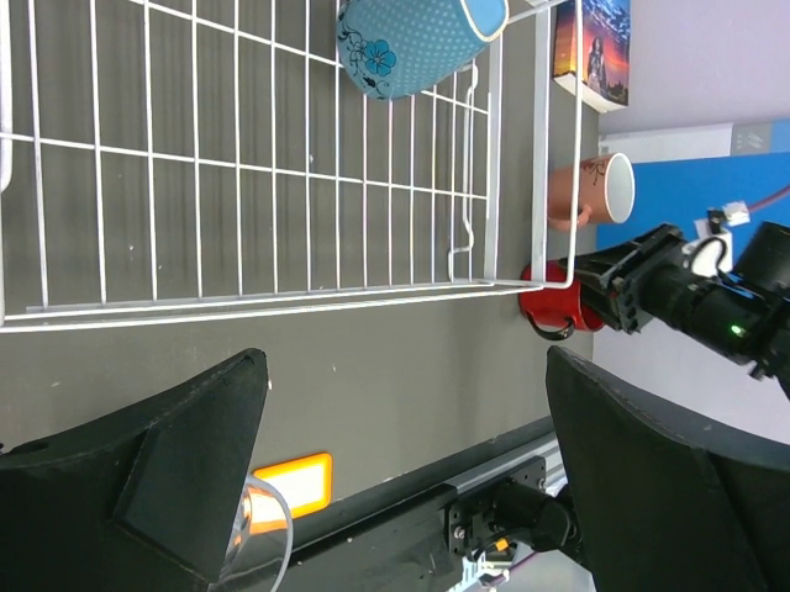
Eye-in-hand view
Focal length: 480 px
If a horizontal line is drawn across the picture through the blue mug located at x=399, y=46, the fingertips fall below it.
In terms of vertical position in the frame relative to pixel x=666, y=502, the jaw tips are further up.
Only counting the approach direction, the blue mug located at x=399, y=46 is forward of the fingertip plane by 25.8 centimetres.
